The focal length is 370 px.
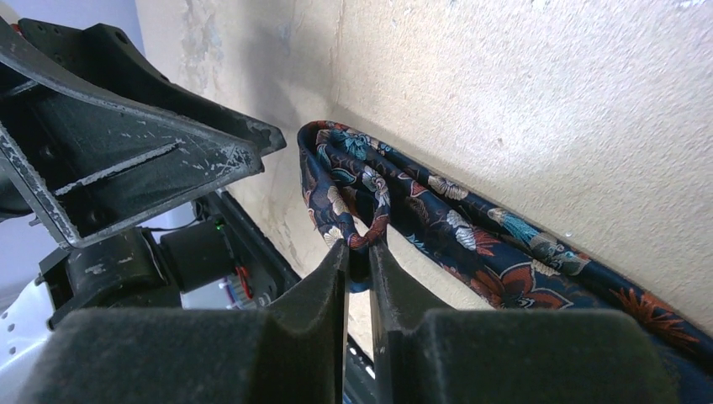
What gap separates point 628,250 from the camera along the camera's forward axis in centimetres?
11.0

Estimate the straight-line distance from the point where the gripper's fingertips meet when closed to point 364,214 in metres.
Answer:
0.015

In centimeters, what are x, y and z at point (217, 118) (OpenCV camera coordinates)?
(-8.7, -5.3, 21.6)

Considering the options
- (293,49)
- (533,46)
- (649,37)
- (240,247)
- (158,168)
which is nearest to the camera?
(649,37)

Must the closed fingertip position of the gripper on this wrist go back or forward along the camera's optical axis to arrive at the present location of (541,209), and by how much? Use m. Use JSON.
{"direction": "back", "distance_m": 0.023}

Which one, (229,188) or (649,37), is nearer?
(649,37)

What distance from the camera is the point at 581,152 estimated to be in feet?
0.367

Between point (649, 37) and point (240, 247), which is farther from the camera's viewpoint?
point (240, 247)

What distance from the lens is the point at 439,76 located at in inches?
5.59

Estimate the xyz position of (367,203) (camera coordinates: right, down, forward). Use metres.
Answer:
(0.002, -0.002, 0.158)

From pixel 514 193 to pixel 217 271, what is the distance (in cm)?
31.2

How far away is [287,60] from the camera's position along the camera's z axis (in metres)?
0.220

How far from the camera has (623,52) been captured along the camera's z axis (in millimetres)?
96

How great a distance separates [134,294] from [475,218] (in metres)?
0.285

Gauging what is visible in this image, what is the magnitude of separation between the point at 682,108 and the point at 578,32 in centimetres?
3.4

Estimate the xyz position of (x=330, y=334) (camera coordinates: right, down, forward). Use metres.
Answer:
(-0.007, 0.026, 0.074)

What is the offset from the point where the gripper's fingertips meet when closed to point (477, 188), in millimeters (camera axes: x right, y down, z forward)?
(47, -23, -5)

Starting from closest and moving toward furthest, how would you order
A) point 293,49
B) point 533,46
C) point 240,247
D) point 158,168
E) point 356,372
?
point 533,46
point 158,168
point 293,49
point 356,372
point 240,247

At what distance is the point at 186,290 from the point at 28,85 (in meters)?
0.250

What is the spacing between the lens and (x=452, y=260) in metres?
0.141

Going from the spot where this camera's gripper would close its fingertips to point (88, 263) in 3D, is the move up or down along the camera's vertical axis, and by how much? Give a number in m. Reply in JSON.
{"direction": "down", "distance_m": 0.029}

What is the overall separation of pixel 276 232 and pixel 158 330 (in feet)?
0.945

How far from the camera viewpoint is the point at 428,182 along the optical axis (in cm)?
15.6

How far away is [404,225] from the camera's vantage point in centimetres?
16.0

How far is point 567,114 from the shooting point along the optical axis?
0.111 m

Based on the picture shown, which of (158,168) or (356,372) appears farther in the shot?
(356,372)
